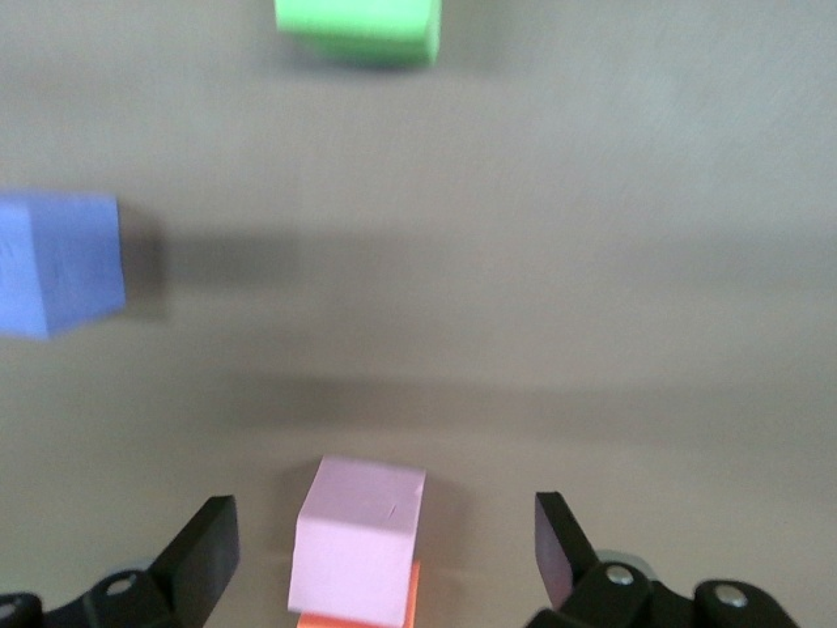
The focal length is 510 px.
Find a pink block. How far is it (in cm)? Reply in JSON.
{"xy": [358, 516], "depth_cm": 25.3}
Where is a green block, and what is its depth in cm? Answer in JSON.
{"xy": [368, 32], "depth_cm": 20.2}
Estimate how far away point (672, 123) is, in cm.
24.3
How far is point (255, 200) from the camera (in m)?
0.273
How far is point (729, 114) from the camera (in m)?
0.240
